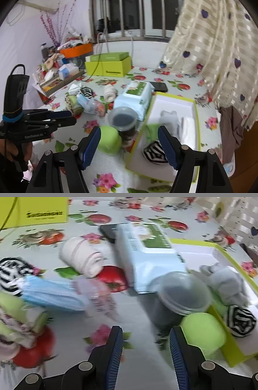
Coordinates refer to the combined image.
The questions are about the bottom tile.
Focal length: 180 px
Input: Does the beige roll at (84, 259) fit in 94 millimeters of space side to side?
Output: Yep
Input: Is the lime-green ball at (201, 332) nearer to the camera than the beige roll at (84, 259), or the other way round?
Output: The lime-green ball
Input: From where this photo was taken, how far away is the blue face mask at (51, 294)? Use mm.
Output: 187 millimeters
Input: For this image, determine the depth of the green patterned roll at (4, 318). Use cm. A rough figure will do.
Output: 15 centimeters
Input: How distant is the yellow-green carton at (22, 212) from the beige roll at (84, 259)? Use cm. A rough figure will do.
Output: 26 centimeters
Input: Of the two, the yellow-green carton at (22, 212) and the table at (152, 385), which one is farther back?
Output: The yellow-green carton
